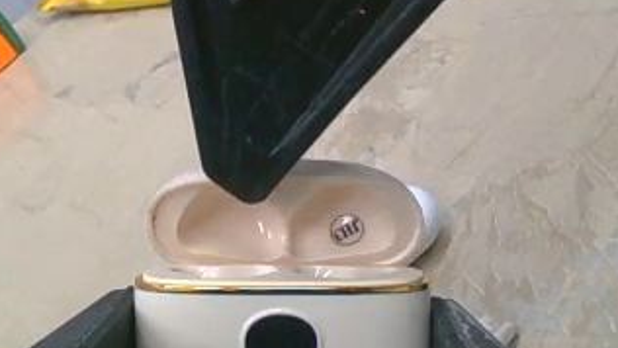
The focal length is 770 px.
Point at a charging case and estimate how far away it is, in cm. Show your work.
Position in the image: (284, 309)
Edge pixels: (135, 304), (429, 304)
Apparent size = 429 - 135 = 294 px
True size: about 5.1 cm
Depth = focal length * true size / apparent size = 770 * 5.1 / 294 = 13.4 cm
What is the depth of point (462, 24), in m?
0.478
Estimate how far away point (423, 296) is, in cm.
13.4
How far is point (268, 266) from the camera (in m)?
0.136
